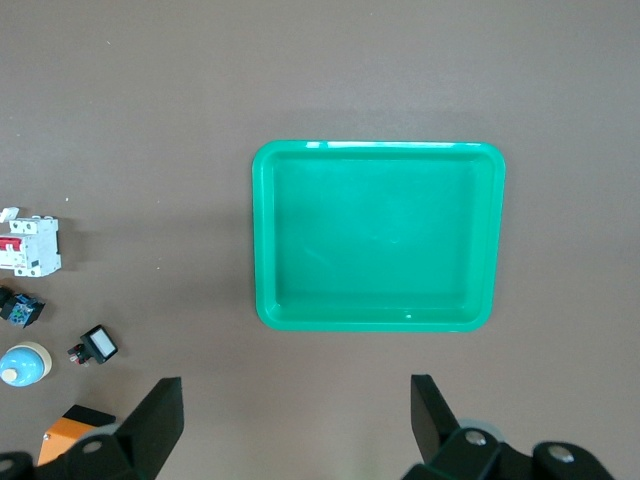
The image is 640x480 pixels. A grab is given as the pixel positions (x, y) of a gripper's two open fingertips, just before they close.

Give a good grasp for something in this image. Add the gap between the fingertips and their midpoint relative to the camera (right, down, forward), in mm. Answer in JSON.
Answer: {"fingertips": [[84, 320], [109, 366]], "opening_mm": 82, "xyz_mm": [-343, 155, 584]}

